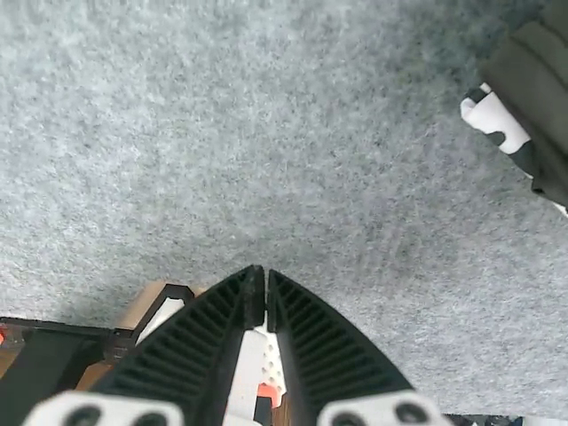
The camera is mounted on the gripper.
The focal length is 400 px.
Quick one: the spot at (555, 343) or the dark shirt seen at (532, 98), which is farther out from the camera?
The spot at (555, 343).

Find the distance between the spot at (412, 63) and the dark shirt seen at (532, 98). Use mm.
48 millimeters.

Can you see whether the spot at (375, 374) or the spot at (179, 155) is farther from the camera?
The spot at (179, 155).

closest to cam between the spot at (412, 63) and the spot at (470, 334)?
The spot at (412, 63).

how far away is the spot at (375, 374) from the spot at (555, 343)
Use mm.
206 millimeters.

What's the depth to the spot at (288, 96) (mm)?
162 millimeters.

